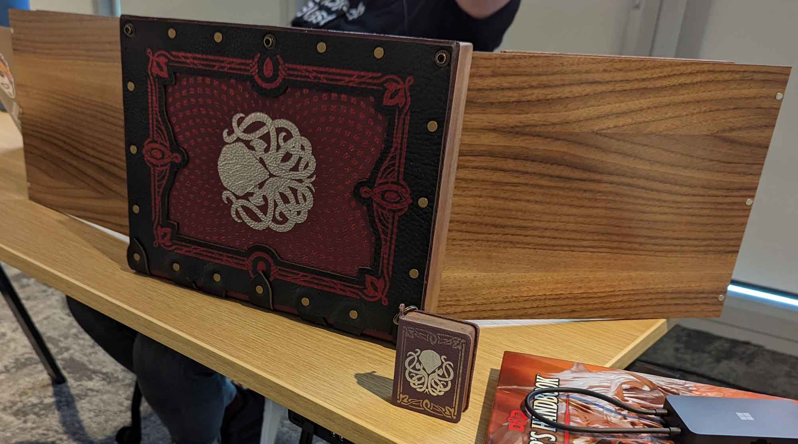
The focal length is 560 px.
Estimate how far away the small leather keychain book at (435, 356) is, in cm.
47.9
